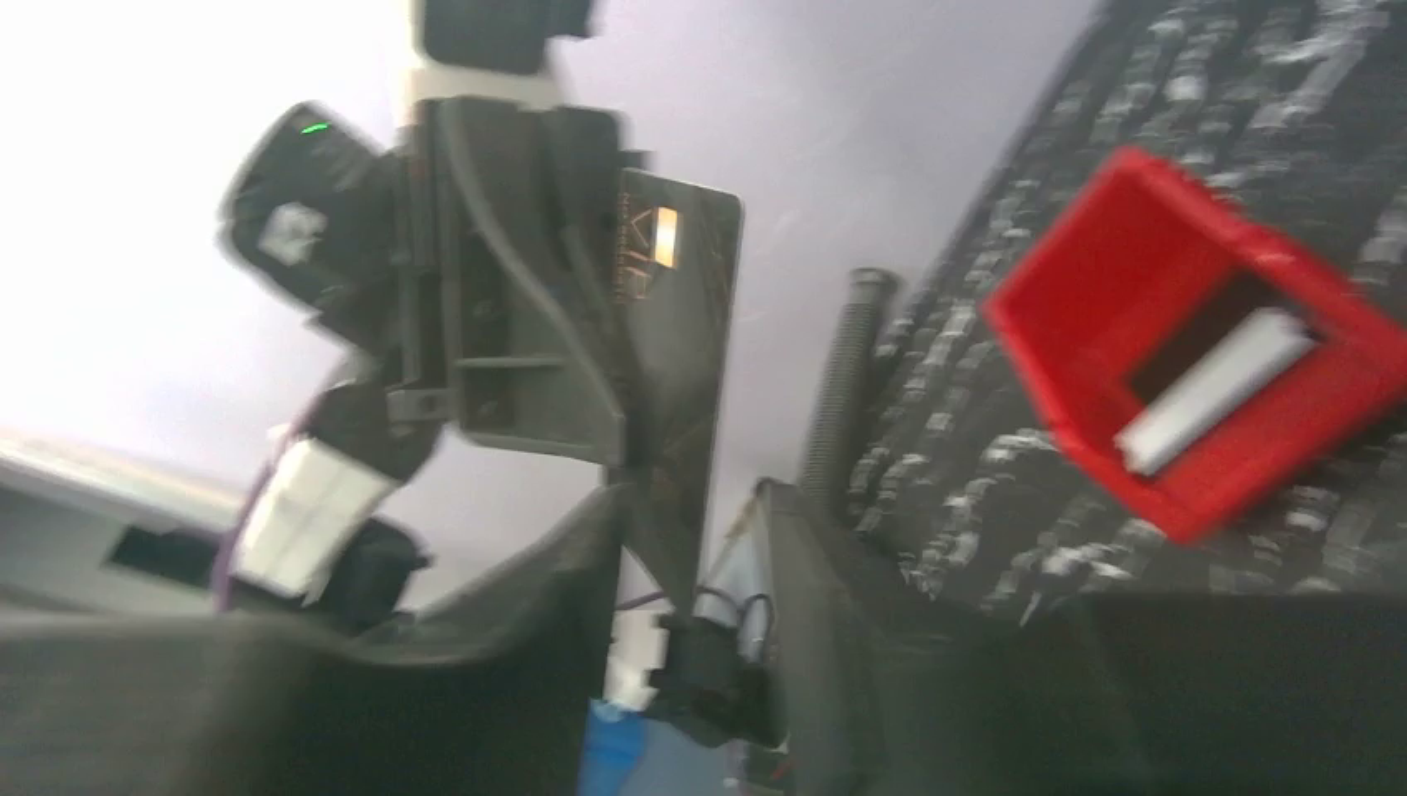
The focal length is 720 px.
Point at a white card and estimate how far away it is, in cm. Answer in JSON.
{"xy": [1213, 390], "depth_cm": 30.7}
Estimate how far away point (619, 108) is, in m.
0.681
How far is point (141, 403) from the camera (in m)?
0.758
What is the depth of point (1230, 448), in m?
0.306
